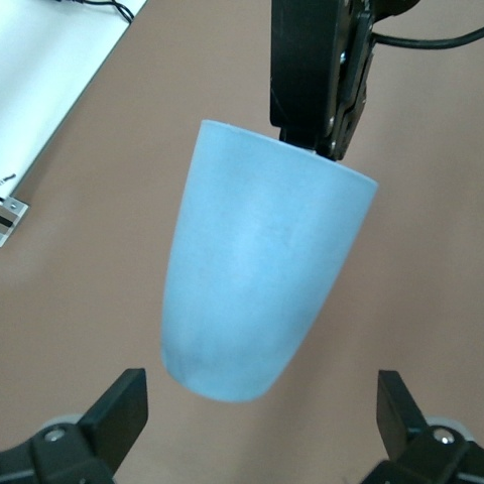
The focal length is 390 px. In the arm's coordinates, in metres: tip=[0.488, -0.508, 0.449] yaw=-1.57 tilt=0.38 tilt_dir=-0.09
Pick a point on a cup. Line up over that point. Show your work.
Cup: pixel (270, 217)
Where the gripper would land: (266, 384)
Gap right in the image ≈ 0.004 m
Gap up in the image ≈ 0.086 m
Image right, in the arm's axes = (cos(yaw), sin(yaw)) = (cos(-1.57), sin(-1.57)) = (0.001, -1.000)
Image up, in the arm's axes = (-sin(yaw), cos(yaw)) = (1.000, 0.001)
Move = gap right × image right + gap up × image up = 0.004 × (0.001, -1.000) + 0.086 × (1.000, 0.001) = (0.086, -0.004) m
Target = tip + move = (0.488, -0.508) + (0.086, -0.004) = (0.574, -0.512) m
Length of the move = √(0.086² + (-0.004)²) = 0.086 m
Lined up already (within 0.02 m)? 0.086 ≥ 0.02, so no
